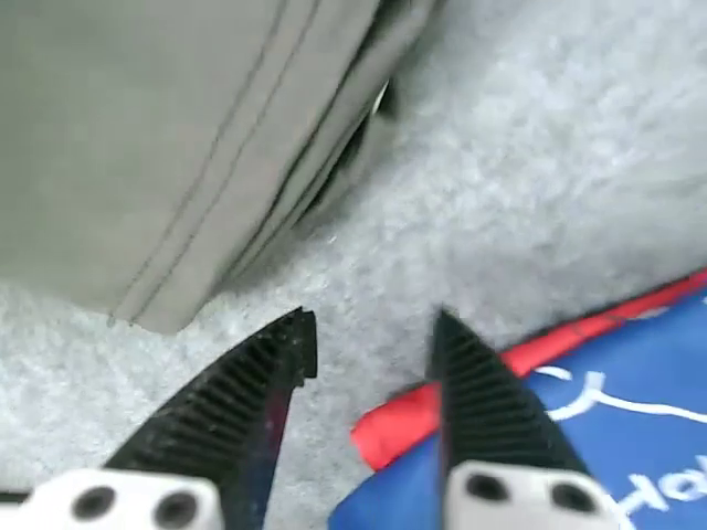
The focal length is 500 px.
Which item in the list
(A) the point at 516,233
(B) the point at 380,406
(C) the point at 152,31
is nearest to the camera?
(C) the point at 152,31

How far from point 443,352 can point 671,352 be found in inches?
2.93

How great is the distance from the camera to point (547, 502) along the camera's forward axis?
0.07 meters

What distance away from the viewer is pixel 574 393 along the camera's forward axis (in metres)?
0.15

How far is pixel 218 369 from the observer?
0.11 metres

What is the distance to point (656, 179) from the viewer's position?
0.505ft

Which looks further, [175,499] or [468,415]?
[468,415]

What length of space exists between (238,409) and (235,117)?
88 millimetres

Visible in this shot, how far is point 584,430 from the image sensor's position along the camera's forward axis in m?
0.15

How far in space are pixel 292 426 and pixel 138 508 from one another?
151mm

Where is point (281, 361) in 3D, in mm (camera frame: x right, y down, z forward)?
(-15, 23, 113)

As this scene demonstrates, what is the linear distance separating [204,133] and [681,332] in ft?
0.49

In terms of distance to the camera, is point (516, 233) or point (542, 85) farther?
point (516, 233)

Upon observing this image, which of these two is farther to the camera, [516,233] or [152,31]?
[516,233]

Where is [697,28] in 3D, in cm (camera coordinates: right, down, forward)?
(9.3, -6.2, 13.3)

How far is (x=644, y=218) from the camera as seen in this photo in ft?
0.53

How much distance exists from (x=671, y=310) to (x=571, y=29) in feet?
0.27

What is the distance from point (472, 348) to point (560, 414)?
5.7cm

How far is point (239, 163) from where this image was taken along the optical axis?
0.506 ft

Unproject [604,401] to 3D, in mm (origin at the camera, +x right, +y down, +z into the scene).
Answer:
(76, 42, 149)

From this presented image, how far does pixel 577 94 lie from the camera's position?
0.469 ft

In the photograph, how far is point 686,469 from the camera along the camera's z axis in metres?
0.16

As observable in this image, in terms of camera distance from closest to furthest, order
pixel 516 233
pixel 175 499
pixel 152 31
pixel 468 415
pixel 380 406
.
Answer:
pixel 175 499
pixel 468 415
pixel 152 31
pixel 516 233
pixel 380 406
